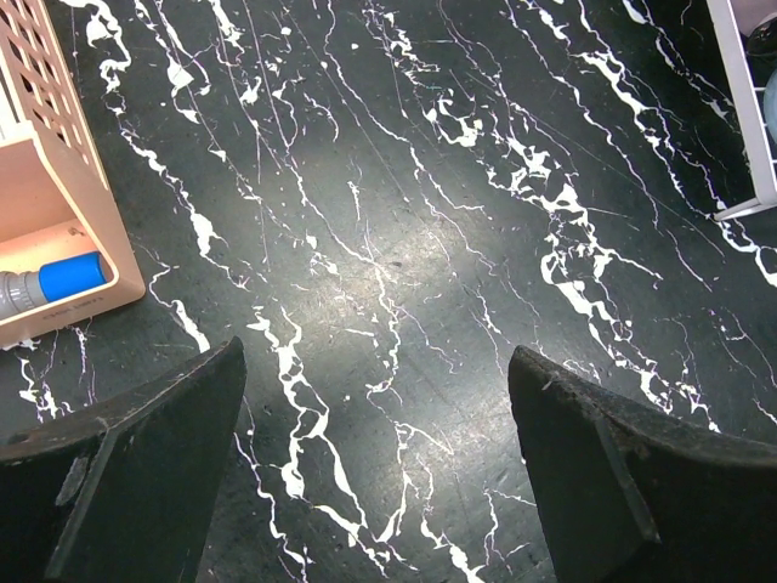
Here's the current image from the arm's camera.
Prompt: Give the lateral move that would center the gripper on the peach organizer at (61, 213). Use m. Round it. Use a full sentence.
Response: For the fingers to line up with the peach organizer at (61, 213), the hand should shift 0.19 m left.

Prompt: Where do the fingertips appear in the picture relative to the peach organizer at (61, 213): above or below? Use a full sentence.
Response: In the picture, the fingertips are below the peach organizer at (61, 213).

